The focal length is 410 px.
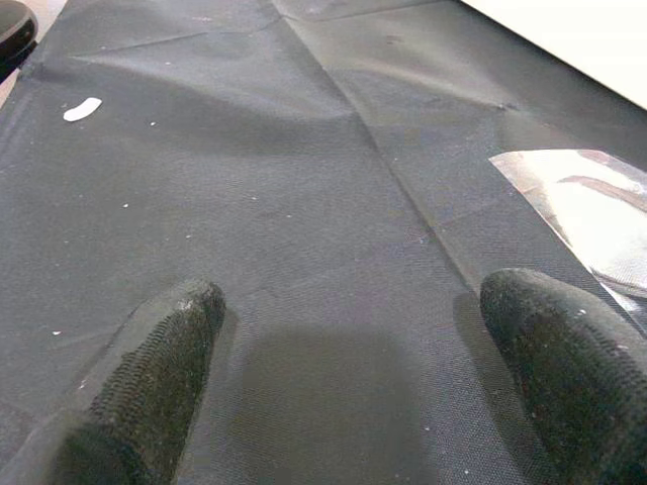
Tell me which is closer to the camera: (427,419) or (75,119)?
(427,419)

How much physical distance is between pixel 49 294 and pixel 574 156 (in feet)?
0.659

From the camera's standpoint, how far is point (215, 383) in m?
0.109

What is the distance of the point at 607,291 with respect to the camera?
12.3cm

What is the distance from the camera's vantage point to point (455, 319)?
119 mm

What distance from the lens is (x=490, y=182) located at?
15.8 centimetres

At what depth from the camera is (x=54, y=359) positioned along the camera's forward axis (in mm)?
114

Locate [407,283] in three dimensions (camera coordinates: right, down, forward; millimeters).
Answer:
(26, 13, 128)

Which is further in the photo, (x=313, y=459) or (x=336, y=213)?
(x=336, y=213)

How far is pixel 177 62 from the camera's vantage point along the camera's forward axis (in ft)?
0.755

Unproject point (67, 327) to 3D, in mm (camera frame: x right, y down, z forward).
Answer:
(-77, 25, 121)

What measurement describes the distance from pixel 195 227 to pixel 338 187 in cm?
5.5

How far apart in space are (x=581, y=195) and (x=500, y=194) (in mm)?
30

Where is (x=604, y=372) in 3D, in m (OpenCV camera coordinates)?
(0.043, 0.020, 0.064)

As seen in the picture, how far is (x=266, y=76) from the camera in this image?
22.0 centimetres

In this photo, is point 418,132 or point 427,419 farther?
point 418,132

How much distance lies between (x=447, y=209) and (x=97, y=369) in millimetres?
121

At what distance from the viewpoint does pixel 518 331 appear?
0.276ft

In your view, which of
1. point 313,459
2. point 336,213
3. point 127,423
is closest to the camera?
point 127,423

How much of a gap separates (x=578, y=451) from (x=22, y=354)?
135mm

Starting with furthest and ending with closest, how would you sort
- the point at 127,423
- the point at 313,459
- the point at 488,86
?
the point at 488,86, the point at 313,459, the point at 127,423

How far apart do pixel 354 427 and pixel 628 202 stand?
0.129 m

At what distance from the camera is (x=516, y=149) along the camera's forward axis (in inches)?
6.80
